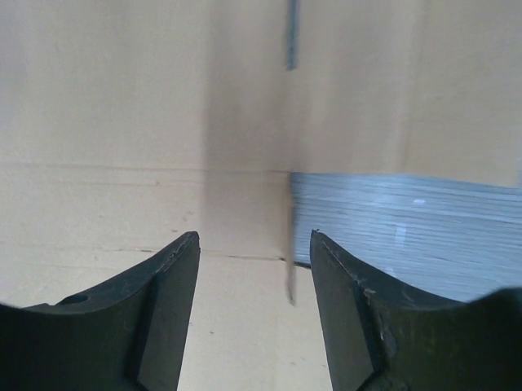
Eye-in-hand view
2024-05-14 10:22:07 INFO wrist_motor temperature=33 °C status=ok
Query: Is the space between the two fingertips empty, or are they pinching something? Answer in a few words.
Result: Not pinching anything
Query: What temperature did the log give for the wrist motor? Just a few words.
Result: 33 °C
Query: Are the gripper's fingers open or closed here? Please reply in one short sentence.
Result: The gripper is open.
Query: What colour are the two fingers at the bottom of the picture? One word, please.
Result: Black
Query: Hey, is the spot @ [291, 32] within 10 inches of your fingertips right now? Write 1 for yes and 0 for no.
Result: 1
